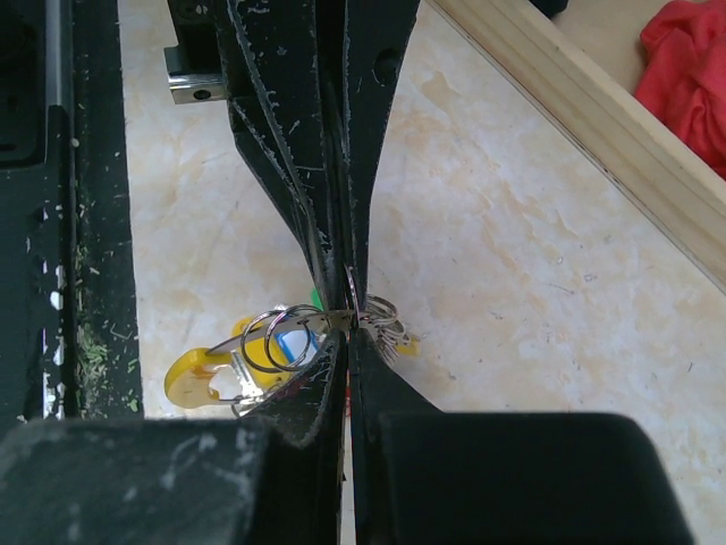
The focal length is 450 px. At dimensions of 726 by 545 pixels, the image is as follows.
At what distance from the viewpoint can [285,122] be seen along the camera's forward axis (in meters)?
0.114

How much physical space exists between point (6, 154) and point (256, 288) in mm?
188

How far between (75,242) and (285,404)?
28.5cm

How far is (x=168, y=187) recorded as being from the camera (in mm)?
306

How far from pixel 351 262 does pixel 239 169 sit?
0.207m

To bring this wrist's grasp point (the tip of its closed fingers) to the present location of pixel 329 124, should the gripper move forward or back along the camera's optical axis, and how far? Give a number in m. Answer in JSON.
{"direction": "back", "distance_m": 0.028}

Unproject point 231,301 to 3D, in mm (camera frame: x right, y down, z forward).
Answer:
(-84, 16, 285)

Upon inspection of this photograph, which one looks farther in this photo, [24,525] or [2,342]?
[2,342]

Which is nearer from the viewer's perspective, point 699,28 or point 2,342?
point 2,342

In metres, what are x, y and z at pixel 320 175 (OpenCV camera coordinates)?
(-0.012, -0.028, 0.125)

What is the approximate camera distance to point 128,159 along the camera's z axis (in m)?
0.310

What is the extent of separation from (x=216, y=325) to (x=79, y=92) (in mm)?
223

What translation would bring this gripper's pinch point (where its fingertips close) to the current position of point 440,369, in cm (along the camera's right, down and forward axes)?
(5.4, 4.0, 13.8)

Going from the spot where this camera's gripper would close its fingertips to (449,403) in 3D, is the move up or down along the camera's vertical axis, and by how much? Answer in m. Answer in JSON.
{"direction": "down", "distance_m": 0.060}

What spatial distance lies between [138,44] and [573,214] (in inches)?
14.26

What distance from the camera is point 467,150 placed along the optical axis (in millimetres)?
348

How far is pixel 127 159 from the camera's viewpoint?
31.0 cm

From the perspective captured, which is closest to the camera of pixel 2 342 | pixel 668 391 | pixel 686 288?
pixel 2 342

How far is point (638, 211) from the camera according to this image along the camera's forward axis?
348 millimetres

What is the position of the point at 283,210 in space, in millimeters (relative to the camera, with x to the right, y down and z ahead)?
(-29, -24, 164)

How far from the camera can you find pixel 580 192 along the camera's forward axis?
0.348 m

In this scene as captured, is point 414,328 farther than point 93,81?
No

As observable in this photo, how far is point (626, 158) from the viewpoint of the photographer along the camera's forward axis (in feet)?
1.092

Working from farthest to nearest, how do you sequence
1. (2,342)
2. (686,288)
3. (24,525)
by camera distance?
1. (686,288)
2. (2,342)
3. (24,525)

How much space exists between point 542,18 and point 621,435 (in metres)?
0.379

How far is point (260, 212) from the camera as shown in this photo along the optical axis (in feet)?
1.010

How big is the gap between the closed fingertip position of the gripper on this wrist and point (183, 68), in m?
0.109
